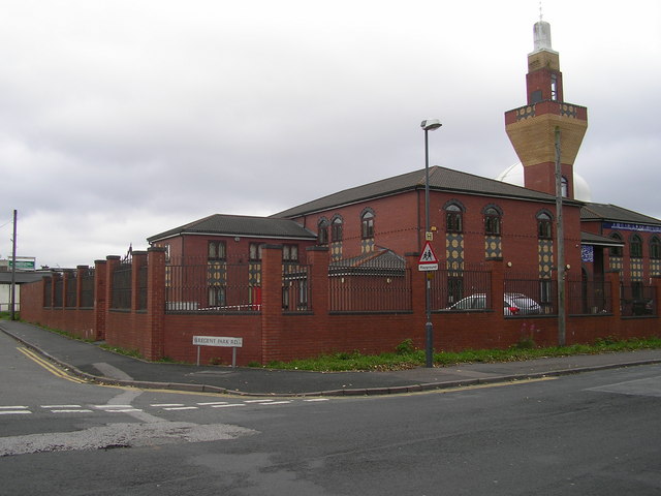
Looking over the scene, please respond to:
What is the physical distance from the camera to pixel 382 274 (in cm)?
1855

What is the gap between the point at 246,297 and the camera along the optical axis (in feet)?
56.0

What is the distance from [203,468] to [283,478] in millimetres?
934

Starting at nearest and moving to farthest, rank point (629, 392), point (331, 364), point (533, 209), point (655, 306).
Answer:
point (629, 392) → point (331, 364) → point (655, 306) → point (533, 209)

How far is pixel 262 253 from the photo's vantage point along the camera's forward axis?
1673 cm

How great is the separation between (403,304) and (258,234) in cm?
2014

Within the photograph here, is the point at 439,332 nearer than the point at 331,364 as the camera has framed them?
No

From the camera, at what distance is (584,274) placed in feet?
129

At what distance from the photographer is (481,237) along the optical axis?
3269cm

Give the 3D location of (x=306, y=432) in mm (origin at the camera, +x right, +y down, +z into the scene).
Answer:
(-335, 2548, 8570)

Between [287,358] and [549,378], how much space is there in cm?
673

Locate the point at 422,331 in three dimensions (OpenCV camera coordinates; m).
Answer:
(2.85, 2.57, 19.14)

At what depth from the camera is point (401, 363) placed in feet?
55.6

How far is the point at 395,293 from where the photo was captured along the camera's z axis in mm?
18750

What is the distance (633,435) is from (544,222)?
94.4 feet

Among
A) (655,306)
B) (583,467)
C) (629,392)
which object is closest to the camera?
(583,467)

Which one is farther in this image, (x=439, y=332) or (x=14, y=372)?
(x=439, y=332)

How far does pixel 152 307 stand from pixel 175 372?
114 inches

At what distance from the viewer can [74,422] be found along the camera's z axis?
914cm

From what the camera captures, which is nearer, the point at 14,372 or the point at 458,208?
the point at 14,372

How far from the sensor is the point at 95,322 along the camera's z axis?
25.8 meters

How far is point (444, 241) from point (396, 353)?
46.6 ft

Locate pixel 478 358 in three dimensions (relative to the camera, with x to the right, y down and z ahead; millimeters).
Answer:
(4440, 3295, 18578)
